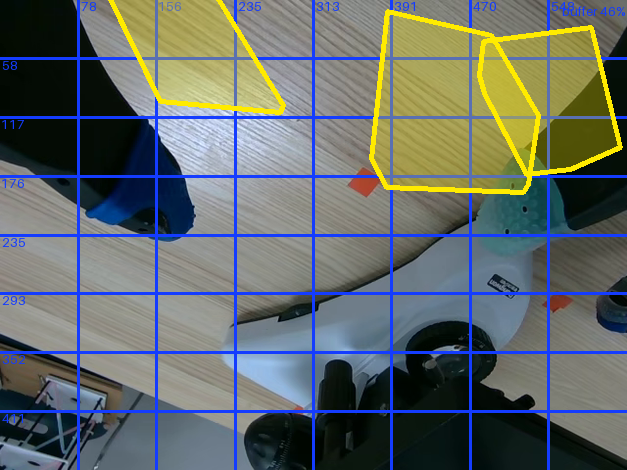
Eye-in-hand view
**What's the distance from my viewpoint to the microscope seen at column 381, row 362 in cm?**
approx. 31 centimetres

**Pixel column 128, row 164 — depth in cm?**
approx. 9 centimetres

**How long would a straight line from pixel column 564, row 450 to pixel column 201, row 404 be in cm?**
approx. 43 centimetres

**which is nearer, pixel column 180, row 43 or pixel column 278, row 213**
pixel column 180, row 43

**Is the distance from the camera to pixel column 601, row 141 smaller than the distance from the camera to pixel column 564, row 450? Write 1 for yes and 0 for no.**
1

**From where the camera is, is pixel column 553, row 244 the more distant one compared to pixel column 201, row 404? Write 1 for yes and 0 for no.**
0

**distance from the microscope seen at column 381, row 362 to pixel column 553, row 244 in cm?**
approx. 18 centimetres

